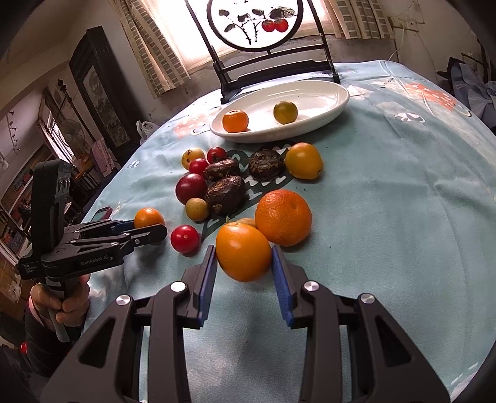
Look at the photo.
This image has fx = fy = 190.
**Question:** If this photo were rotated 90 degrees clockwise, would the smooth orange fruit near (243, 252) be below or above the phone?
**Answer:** Below

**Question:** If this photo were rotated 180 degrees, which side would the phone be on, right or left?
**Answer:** Right

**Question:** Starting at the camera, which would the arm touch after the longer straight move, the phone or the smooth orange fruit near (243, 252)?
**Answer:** The phone

